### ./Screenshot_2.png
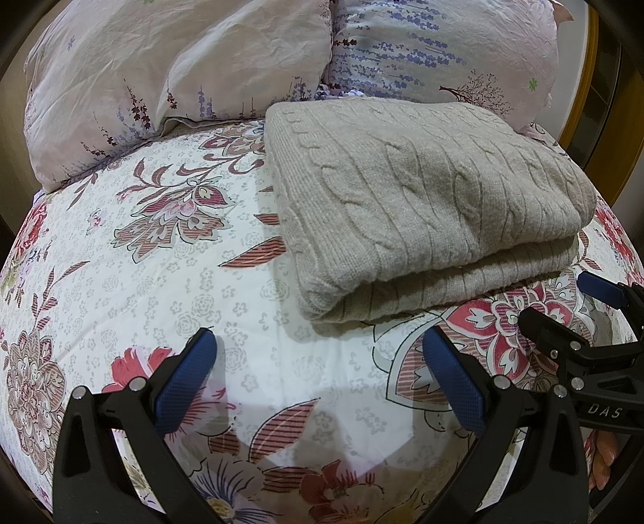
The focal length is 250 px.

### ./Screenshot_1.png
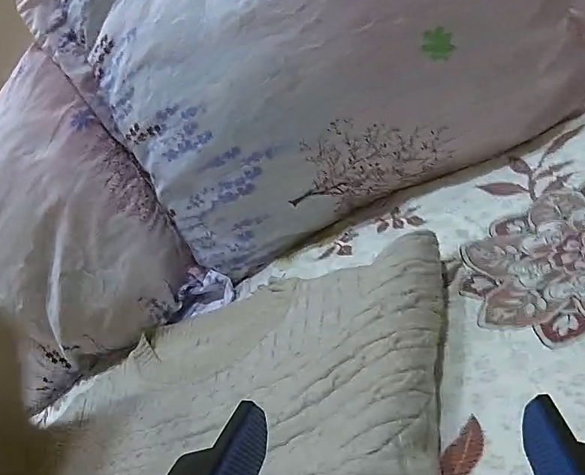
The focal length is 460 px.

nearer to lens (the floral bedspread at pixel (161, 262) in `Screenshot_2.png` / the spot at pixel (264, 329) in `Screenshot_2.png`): the spot at pixel (264, 329) in `Screenshot_2.png`
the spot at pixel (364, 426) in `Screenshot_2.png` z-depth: 0.086 metres
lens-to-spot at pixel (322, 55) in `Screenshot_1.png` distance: 0.308 metres
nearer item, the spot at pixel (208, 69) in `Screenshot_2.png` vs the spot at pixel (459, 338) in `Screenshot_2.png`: the spot at pixel (459, 338) in `Screenshot_2.png`
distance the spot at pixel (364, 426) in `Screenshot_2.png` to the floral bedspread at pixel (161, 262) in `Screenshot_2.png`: 0.147 metres
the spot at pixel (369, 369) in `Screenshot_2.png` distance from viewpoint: 0.103 metres
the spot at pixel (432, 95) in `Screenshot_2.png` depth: 0.259 metres
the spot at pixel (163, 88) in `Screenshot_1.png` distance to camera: 0.373 metres
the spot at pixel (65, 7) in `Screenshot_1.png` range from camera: 0.411 metres
